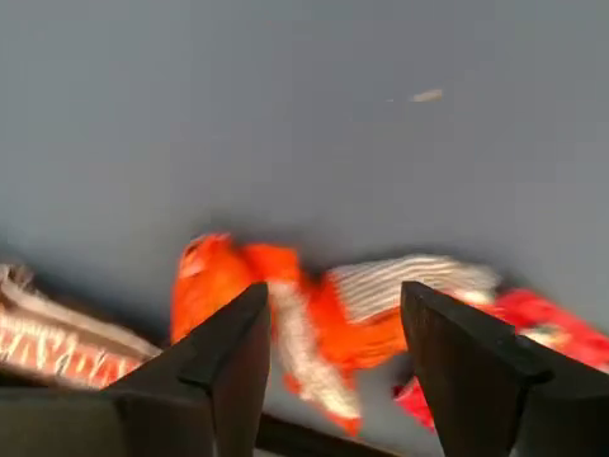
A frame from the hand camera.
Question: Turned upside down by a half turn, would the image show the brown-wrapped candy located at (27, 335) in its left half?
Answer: no

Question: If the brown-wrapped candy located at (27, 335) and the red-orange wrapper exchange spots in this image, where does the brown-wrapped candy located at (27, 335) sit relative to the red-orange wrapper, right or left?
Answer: right

